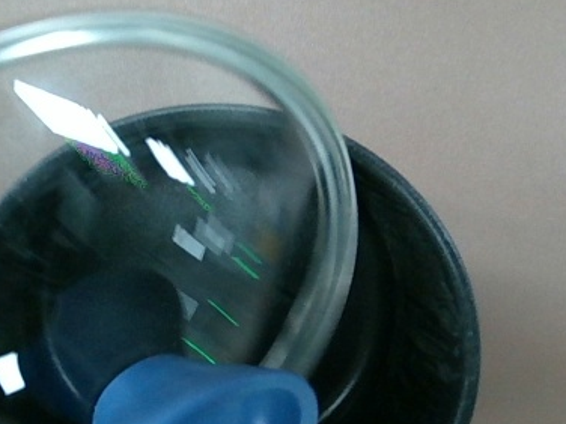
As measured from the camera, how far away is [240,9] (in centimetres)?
23.8

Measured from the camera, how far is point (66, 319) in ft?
0.56

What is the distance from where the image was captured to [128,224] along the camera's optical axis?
0.18 meters

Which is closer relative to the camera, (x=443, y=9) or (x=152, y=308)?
(x=152, y=308)

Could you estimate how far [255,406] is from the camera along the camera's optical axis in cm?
13.4

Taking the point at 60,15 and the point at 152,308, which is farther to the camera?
the point at 60,15

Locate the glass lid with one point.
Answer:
(41, 197)

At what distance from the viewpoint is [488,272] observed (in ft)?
0.89

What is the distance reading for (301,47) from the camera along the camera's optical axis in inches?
9.57

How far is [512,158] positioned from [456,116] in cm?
3.1

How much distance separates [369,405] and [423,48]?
144mm

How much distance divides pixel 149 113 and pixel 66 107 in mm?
74

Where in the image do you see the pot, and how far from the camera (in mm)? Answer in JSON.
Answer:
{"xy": [416, 361], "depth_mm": 214}

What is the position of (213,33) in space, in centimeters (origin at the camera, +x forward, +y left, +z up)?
(23.2, 2.8, 6.8)

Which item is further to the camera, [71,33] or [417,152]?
[417,152]

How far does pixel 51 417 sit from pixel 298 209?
0.332ft

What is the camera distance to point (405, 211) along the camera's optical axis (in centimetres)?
19.9

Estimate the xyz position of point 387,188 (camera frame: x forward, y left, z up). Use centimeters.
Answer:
(19.5, -3.3, 0.7)

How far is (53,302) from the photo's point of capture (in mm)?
169
